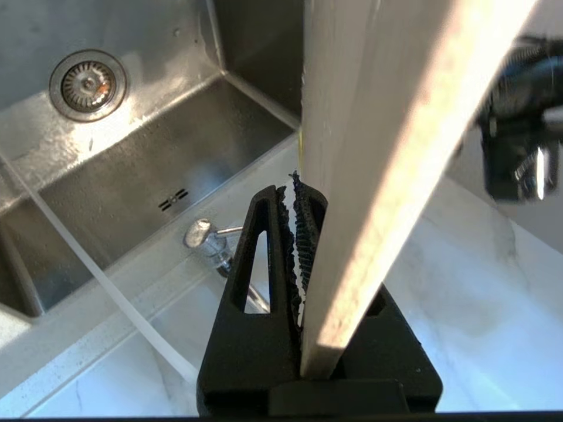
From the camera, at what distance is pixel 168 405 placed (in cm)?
56.3

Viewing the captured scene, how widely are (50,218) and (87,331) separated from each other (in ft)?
0.634

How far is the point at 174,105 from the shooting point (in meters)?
0.692

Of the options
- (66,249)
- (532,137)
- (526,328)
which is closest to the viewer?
(532,137)

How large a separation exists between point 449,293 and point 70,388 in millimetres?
667

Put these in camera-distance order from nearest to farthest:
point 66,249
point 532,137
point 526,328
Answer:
point 532,137
point 66,249
point 526,328

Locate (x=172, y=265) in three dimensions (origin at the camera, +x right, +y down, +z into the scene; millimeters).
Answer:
(-192, 95, 650)

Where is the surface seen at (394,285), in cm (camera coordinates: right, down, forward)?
(20.5, 13.8, 70.9)

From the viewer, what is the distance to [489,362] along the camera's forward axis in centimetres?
65.7

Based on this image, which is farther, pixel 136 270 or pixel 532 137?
pixel 136 270

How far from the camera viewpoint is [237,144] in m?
0.672

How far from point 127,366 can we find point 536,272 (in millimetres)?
758

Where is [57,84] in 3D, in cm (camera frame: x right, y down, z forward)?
(-31.3, -17.7, 50.5)

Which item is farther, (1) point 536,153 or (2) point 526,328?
(2) point 526,328

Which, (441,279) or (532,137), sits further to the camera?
(441,279)

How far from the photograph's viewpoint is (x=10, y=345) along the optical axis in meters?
0.493

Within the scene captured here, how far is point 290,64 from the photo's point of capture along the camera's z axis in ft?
2.106

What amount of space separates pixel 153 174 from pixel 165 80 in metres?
0.171

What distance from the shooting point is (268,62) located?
2.207 feet

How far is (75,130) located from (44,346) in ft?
1.098

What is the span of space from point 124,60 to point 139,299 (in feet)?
1.267

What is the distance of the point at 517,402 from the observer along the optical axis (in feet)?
1.991

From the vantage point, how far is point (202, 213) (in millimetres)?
613
